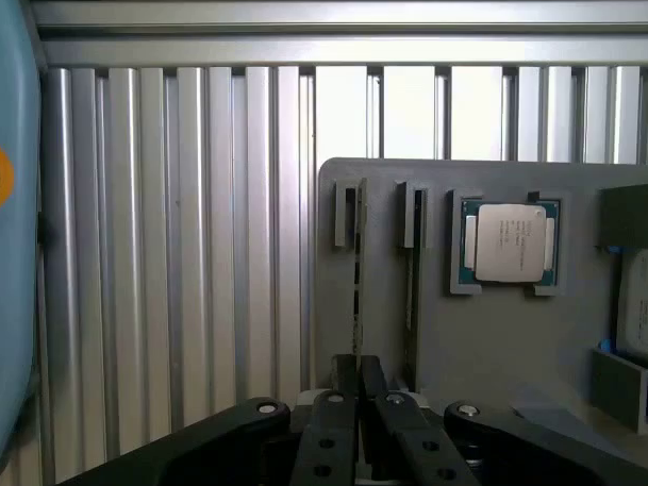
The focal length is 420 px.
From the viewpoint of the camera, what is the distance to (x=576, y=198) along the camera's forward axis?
0.791ft

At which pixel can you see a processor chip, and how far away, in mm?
(508, 243), 228 mm

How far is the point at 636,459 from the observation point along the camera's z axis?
0.810 feet

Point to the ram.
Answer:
(356, 295)

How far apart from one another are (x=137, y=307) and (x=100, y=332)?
0.027 meters

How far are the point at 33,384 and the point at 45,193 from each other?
11.1 centimetres

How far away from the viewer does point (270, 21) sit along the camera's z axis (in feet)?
0.794

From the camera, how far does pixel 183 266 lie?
24.8cm

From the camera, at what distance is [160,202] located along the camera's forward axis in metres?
0.247

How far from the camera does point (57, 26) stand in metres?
0.241

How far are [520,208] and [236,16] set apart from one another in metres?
0.194

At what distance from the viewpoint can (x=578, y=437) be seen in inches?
8.32

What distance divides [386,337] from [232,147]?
14.4 cm

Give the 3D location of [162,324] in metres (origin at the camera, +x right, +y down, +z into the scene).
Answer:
(-0.097, 0.049, 0.248)

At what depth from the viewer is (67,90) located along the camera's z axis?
0.245 meters

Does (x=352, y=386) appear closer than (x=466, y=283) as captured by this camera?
Yes

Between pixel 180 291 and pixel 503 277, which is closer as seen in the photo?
pixel 503 277

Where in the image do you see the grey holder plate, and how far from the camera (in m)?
[491, 341], 0.243 m

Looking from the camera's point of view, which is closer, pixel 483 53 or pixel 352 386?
pixel 352 386

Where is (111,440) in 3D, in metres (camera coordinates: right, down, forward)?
(-0.130, 0.121, 0.250)
